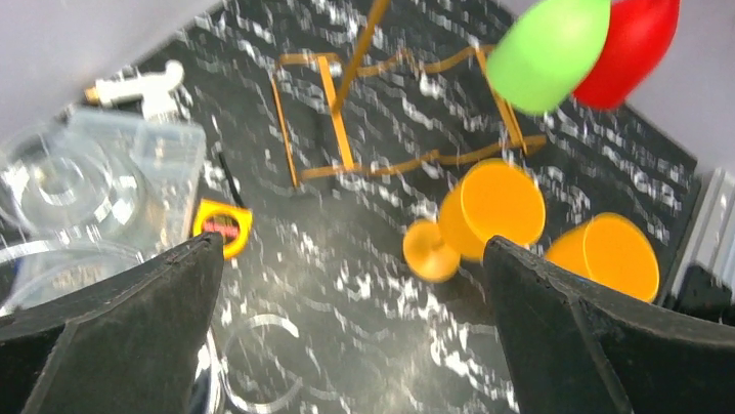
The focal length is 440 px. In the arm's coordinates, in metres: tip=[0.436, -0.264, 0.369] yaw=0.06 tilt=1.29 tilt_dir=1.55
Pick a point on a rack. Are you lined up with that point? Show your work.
Rack: pixel (338, 121)
Spot straight below the gripper: (268, 335)
Offset right in the image ≈ 0.067 m
Offset up in the image ≈ 0.261 m
Image right, in the arm's axes = (cos(yaw), sin(yaw)) = (cos(0.06), sin(0.06)) = (0.998, 0.060)
Image up, in the arm's axes = (-sin(yaw), cos(yaw)) = (-0.060, 0.998)
Move = offset right · image right + offset up · image up = 0.067 · (0.998, 0.060) + 0.261 · (-0.060, 0.998) = (0.051, 0.264) m
Goal = tip + move = (0.436, -0.264) + (0.051, 0.264) = (0.487, 0.000) m
Distance to move = √(0.051² + 0.264²) = 0.269 m
Lined up (within 0.02 m)? 0.269 ≥ 0.02, so no
